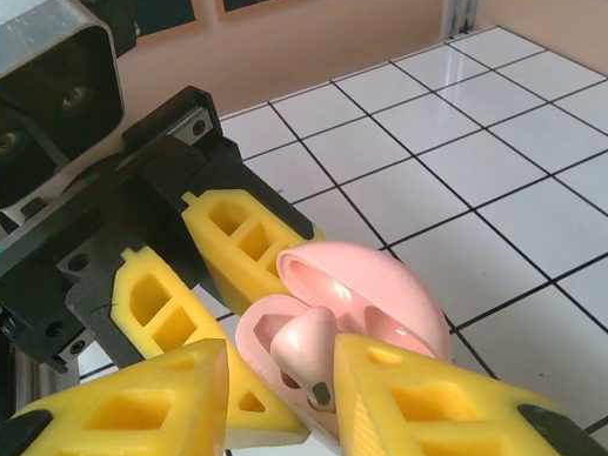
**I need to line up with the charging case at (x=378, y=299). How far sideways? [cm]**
The lateral move that lines the hand up with the charging case at (x=378, y=299) is 2.2 centimetres to the right.

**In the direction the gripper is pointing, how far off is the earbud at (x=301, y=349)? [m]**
Ignoring sideways offset, the earbud at (x=301, y=349) is ahead of the fingertips along the approach axis by 0.007 metres.

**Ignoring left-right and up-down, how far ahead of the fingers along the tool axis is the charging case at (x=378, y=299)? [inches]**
In the gripper's forward direction, the gap from the tips to the charging case at (x=378, y=299) measures 0.6 inches.

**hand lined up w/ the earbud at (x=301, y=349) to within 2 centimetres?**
yes

